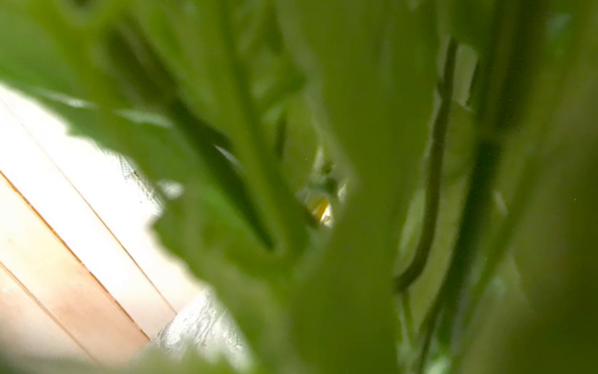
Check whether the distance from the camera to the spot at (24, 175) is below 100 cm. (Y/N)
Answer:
Y.
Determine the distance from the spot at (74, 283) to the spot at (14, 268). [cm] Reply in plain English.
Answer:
From the spot at (74, 283) to the spot at (14, 268) it is 7.3 cm.
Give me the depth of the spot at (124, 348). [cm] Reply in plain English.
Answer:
In camera coordinates, the spot at (124, 348) has a depth of 76.9 cm.
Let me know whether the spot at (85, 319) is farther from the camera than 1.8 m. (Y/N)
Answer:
N.
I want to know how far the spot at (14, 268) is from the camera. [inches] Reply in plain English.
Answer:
The spot at (14, 268) has a depth from the camera of 27.2 in.
